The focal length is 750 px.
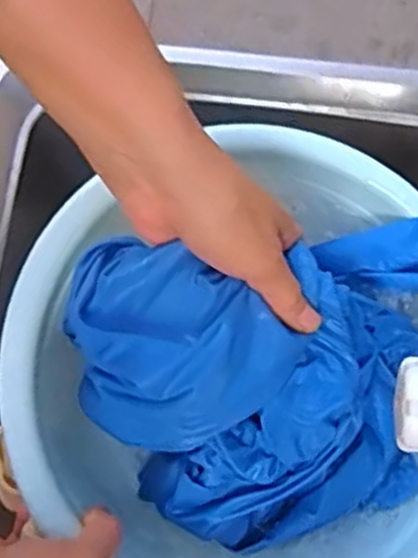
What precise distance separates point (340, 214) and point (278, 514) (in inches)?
8.62

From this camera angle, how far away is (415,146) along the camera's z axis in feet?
1.997

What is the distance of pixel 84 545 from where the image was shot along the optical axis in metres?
0.396

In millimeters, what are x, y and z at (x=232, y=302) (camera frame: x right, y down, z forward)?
(13, 13, 403)

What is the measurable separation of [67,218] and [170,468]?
0.171 metres

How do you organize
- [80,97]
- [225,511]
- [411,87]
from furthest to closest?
1. [411,87]
2. [225,511]
3. [80,97]

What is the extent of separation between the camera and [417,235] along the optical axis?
51.6 centimetres

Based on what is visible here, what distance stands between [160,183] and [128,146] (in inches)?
0.85

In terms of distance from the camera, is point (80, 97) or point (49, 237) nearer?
point (80, 97)

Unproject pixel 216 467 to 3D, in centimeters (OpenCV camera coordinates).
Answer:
(0.5, 11.6, 45.3)

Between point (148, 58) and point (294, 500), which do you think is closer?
point (148, 58)

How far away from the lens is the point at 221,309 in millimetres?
402

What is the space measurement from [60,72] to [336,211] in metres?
0.253

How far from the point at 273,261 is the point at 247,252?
0.018 m

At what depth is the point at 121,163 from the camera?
366mm

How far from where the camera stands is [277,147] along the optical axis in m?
0.517

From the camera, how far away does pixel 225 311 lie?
402mm

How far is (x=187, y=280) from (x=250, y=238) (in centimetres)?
4.5

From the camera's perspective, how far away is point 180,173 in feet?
1.181

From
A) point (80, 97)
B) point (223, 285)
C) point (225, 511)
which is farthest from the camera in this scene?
point (225, 511)

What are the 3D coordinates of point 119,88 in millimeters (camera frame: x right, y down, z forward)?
(-39, -84, 352)

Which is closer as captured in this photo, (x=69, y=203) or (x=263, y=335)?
(x=263, y=335)

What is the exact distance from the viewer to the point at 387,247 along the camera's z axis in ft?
1.704
